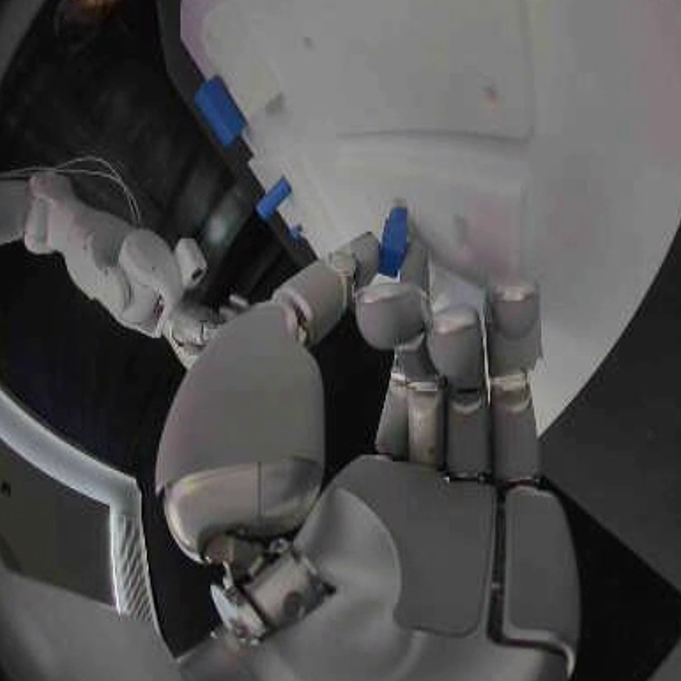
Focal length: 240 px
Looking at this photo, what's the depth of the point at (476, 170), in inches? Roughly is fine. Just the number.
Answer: 3
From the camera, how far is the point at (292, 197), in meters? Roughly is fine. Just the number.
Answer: 0.23
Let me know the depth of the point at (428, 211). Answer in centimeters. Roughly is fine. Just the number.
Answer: 10
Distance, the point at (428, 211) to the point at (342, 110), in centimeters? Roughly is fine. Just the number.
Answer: 6
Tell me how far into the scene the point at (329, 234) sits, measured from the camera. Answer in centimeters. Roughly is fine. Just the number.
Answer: 23
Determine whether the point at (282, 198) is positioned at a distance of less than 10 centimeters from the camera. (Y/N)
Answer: N
